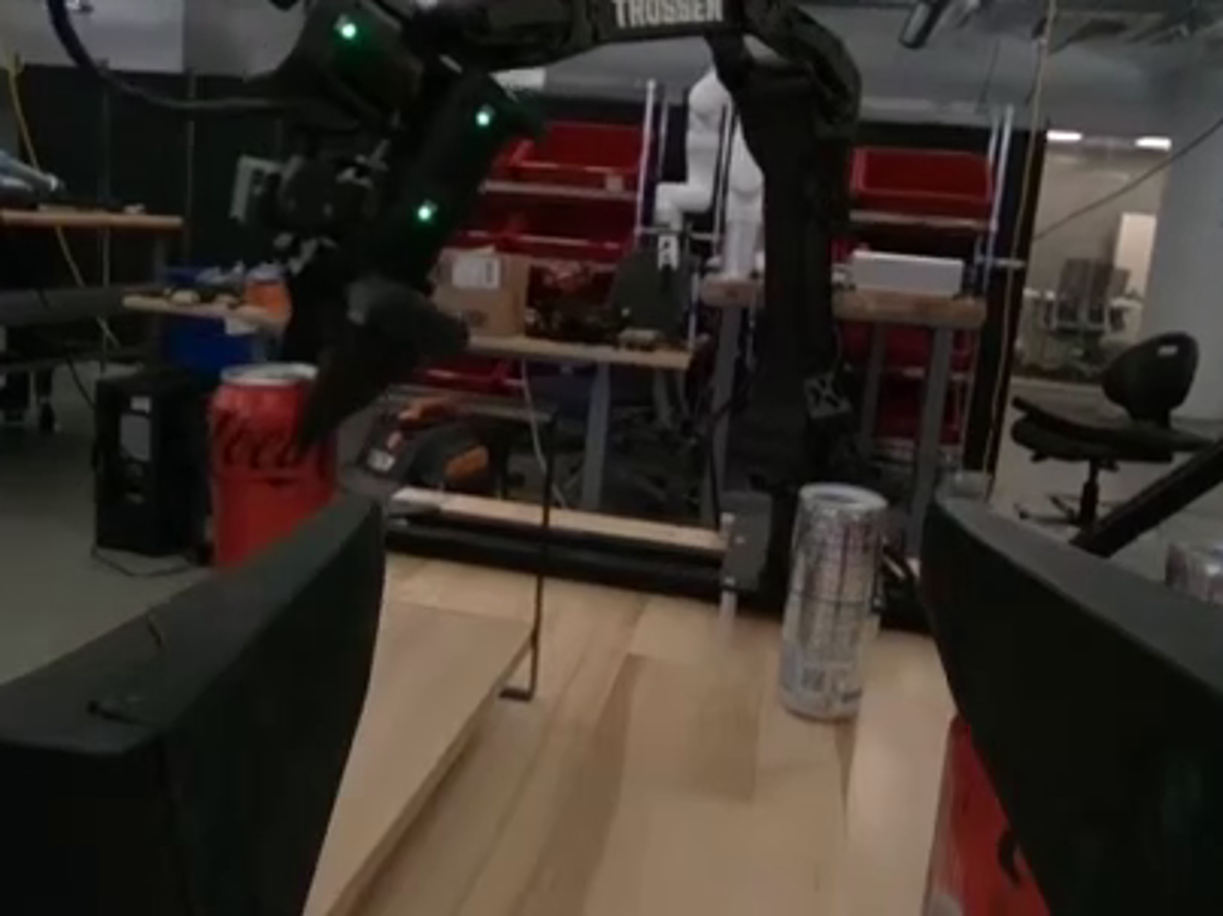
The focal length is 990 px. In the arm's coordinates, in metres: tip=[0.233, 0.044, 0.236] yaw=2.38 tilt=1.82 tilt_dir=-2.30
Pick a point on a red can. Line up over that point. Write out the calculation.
Red can: pixel (268, 477)
Spot straight below the gripper: below the image
Offset right in the image: about -0.174 m
Offset up in the image: about 0.402 m
Image right, in the arm's axes = (cos(yaw), sin(yaw)) = (cos(2.38), sin(2.38)) = (-0.724, 0.690)
Image up, in the arm's axes = (-sin(yaw), cos(yaw)) = (-0.690, -0.724)
Move = offset right * image right + offset up * image up = -0.174 * (-0.724, 0.690) + 0.402 * (-0.690, -0.724) = (-0.151, -0.411) m
Target = tip + move = (0.233, 0.044) + (-0.151, -0.411) = (0.082, -0.367) m
Length of the move = sqrt((-0.151)^2 + (-0.411)^2) = 0.438 m
Lined up already (within 0.02 m)? 0.438 >= 0.02, so no
